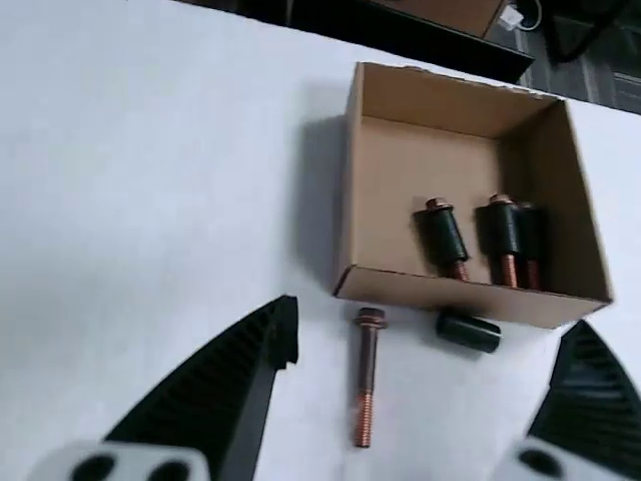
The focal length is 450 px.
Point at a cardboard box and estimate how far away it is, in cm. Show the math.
Location: (401, 161)
Endpoints: (471, 315), (488, 85)
Size in pixels = sqrt((488 - 471)**2 + (315 - 85)**2) = 231 px
Physical size ~ 15.9 cm
Distance = focal length * physical size / size in pixels = 450 * 15.9 / 231 = 31.0 cm
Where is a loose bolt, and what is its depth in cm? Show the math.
Location: (368, 376)
Endpoints: (368, 447), (370, 308)
Size in pixels = sqrt((370 - 368)**2 + (447 - 308)**2) = 139 px
Physical size ~ 7.2 cm
Distance = focal length * physical size / size in pixels = 450 * 7.2 / 139 = 23.3 cm
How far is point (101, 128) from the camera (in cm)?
30.9
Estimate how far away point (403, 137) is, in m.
0.341
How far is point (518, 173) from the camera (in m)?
0.342
